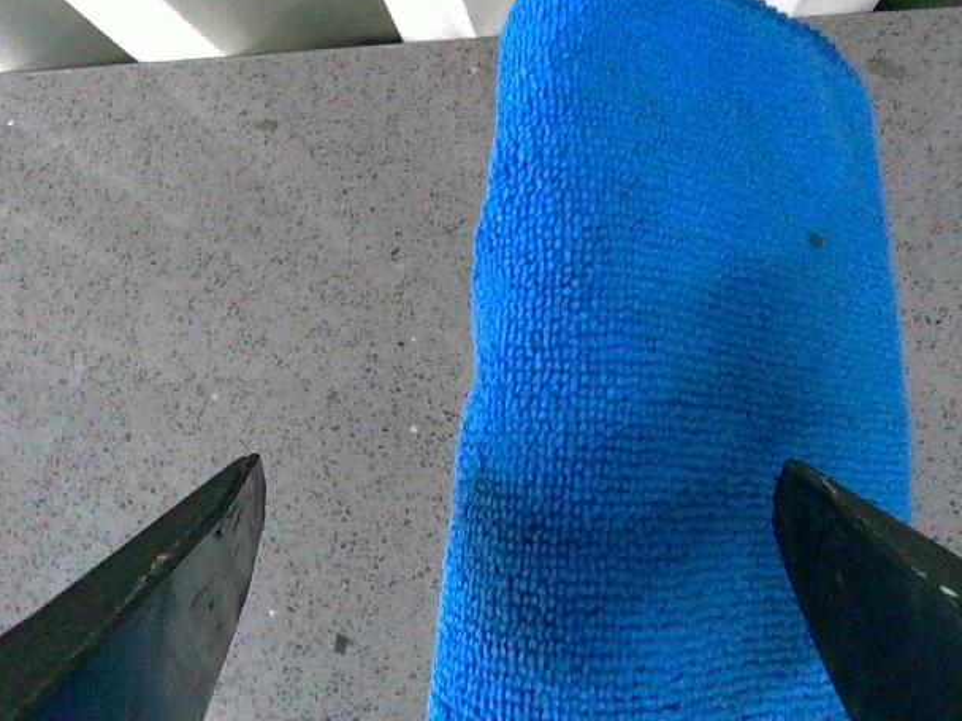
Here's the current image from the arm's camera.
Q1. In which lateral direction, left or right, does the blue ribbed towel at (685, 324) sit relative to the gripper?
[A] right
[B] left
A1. [A]

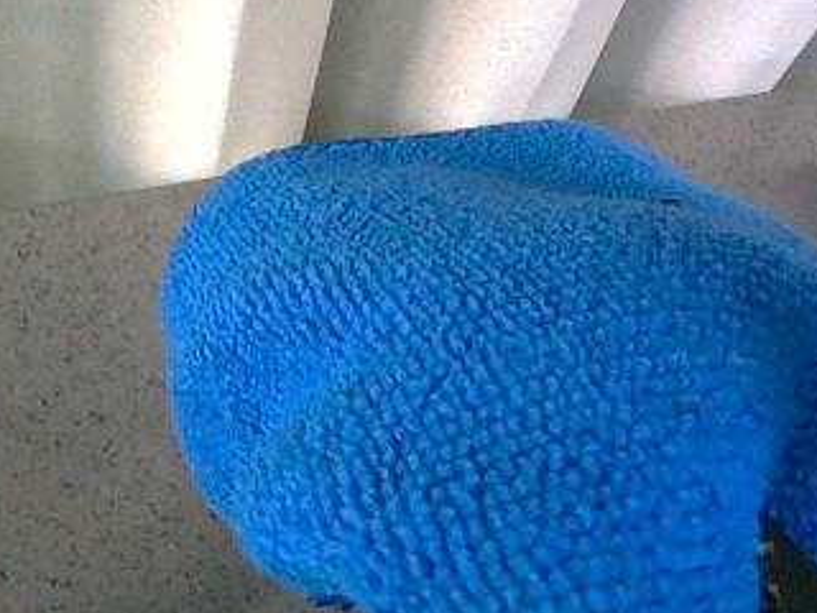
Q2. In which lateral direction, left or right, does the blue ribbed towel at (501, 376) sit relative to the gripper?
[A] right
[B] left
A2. [B]

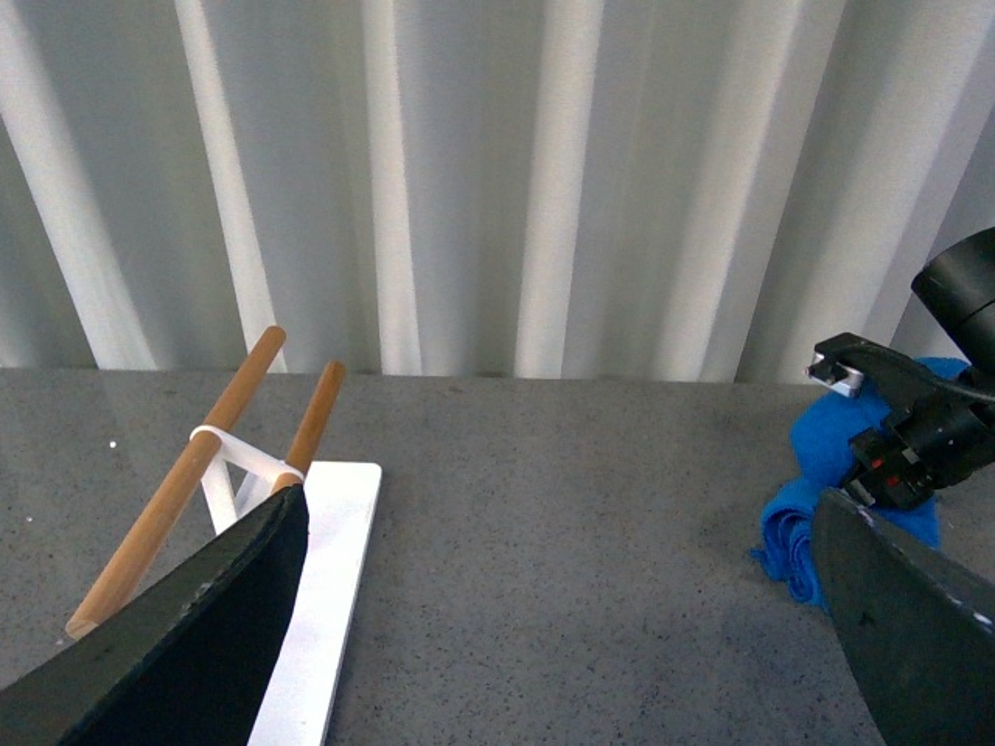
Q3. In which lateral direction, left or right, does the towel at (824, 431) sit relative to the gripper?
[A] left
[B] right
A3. [B]

